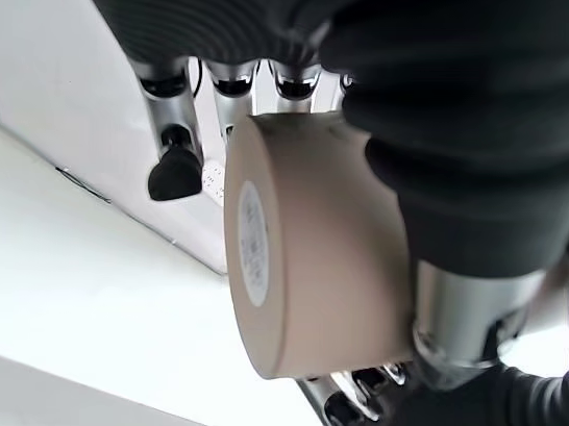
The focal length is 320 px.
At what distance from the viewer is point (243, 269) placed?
124 mm

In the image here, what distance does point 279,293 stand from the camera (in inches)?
3.40

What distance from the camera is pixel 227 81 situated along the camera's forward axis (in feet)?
0.39

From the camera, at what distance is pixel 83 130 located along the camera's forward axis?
2.108ft

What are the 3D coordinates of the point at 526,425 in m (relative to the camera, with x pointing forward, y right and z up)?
(0.091, 0.070, -0.062)

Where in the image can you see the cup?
[311,259]

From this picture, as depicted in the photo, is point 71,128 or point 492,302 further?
point 71,128

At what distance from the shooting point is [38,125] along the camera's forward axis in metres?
0.61

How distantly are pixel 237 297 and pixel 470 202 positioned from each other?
103mm

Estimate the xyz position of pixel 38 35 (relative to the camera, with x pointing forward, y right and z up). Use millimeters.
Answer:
(579, -434, 311)

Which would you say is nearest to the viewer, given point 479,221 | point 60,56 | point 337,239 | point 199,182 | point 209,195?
point 479,221

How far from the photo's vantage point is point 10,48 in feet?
1.85

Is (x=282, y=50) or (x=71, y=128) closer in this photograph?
(x=282, y=50)

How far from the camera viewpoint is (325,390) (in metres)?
0.17

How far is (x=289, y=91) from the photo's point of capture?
11.8cm

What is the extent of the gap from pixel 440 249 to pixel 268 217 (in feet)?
0.15

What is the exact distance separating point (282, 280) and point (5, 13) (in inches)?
29.57

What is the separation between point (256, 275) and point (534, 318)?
0.09 meters
